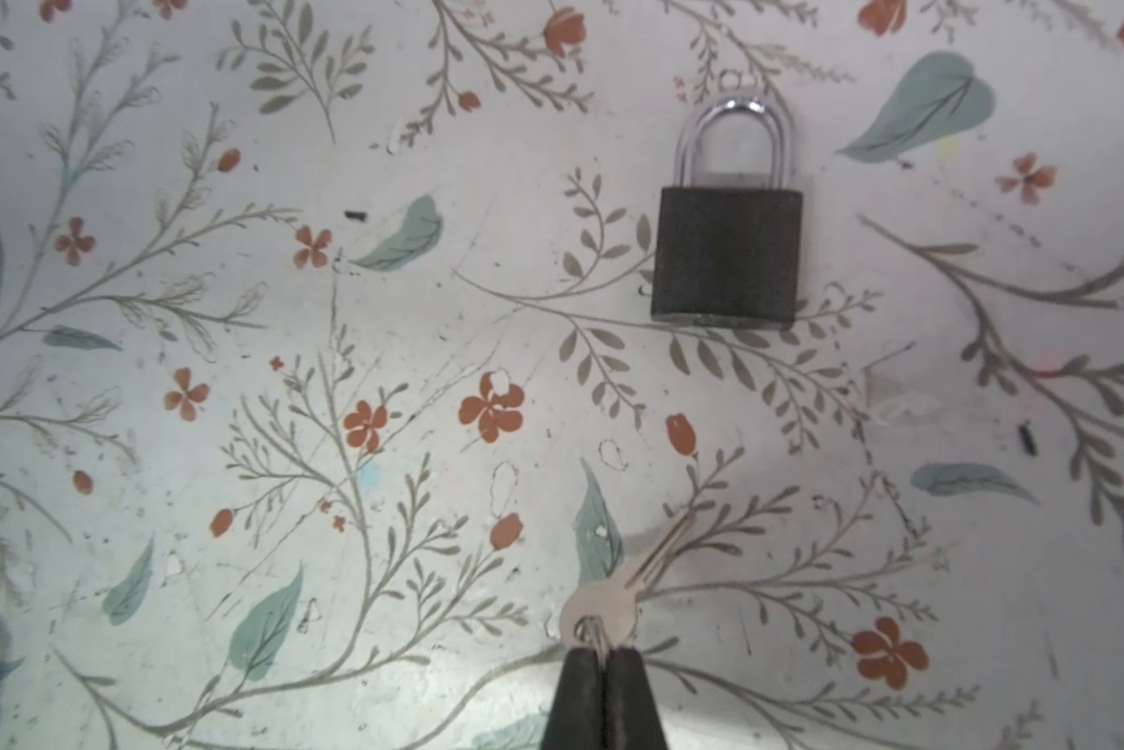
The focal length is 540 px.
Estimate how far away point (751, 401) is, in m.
0.13
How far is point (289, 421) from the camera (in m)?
0.15
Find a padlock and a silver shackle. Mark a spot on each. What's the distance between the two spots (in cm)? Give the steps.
Padlock: at (730, 233), depth ≈ 11.7 cm
Silver shackle: at (746, 100), depth ≈ 12.8 cm
Difference in the image plane ≈ 3.3 cm
Depth difference = 12.8 - 11.7 = 1.1 cm
Straight-line distance = √(difference in the image plane² + depth difference²) = √(3.3² + 1.1²) = 3.5 cm
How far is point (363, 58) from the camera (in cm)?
15.1
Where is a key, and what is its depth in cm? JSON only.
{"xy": [607, 598], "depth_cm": 12.8}
